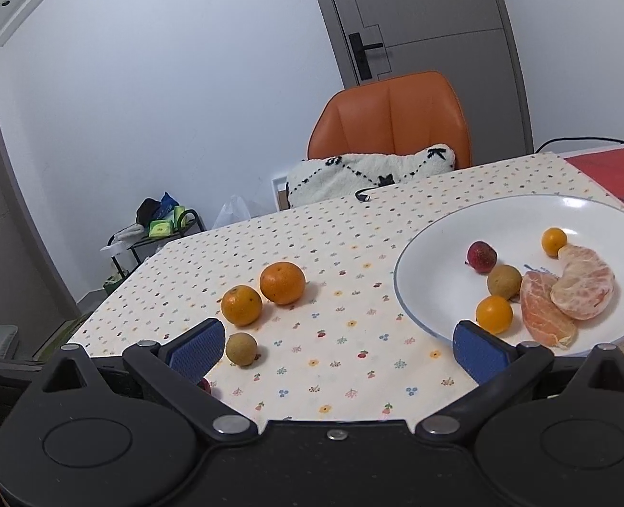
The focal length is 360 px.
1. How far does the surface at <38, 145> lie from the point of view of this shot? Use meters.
Roughly 2.013 meters from the viewpoint.
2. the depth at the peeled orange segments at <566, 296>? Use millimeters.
I'd estimate 183 millimeters.
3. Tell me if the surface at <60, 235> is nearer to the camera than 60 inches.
no
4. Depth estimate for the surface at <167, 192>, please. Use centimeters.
Looks like 202.6 centimeters.
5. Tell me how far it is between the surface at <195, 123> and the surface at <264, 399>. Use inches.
They're about 73.4 inches apart.
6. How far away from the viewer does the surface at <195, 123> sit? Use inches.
Depth: 71.0 inches.
